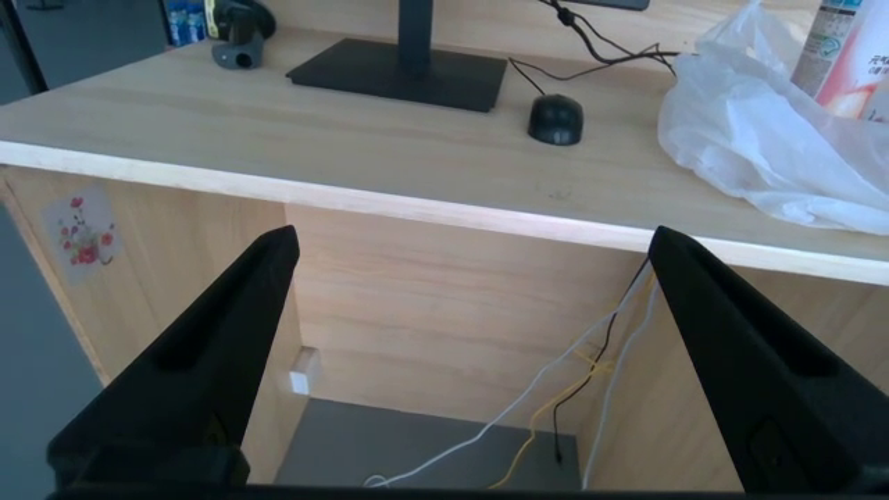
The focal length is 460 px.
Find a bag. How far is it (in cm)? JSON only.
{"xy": [764, 125], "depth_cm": 33.2}
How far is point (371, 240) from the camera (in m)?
0.880
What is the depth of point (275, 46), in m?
0.583
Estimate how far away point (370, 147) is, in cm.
36.4
